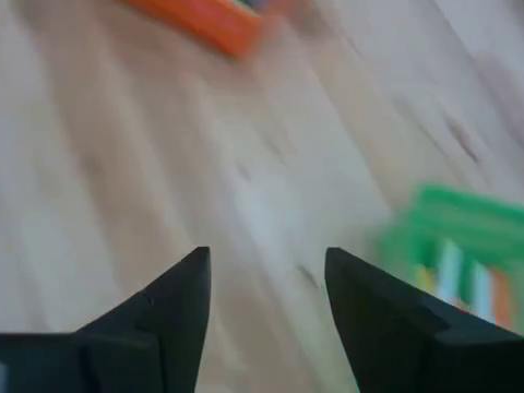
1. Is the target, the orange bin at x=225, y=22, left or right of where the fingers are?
Left
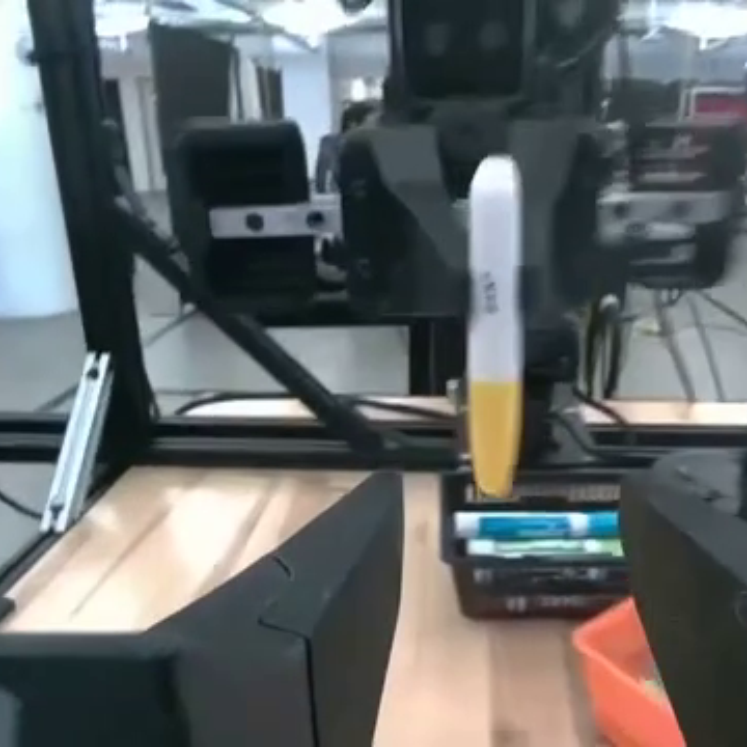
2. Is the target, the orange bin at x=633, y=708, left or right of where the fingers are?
Right
